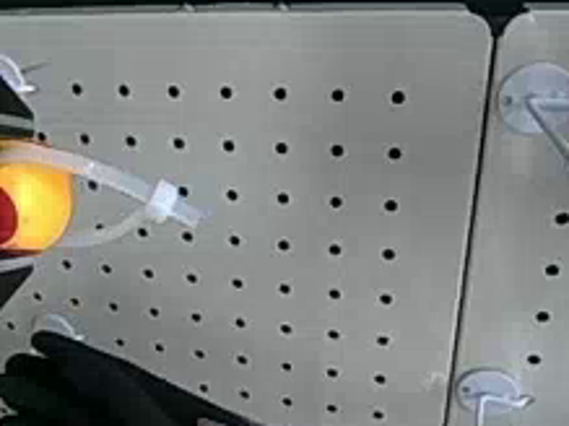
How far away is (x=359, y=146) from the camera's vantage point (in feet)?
0.943

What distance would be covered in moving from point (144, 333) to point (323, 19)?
0.234 meters

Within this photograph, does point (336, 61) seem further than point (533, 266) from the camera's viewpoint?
No

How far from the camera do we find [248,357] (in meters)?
0.364

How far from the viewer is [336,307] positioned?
33.3 centimetres

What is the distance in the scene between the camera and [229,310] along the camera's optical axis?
0.351 meters

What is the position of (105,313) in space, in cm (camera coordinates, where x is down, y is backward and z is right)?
(6.7, -37.4, -12.1)

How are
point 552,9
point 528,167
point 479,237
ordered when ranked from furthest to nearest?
1. point 479,237
2. point 528,167
3. point 552,9

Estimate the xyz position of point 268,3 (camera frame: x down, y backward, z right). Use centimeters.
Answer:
(-10.9, -28.8, -0.8)

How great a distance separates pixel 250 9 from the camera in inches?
10.78

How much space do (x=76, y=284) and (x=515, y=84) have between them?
0.944 ft

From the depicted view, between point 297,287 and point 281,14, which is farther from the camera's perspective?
point 297,287

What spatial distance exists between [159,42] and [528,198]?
20.2 centimetres

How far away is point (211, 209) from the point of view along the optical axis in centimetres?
32.2

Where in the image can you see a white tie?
(164,201)

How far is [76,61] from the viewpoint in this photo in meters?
0.299

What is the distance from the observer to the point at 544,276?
297 millimetres

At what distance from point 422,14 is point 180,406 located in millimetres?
222
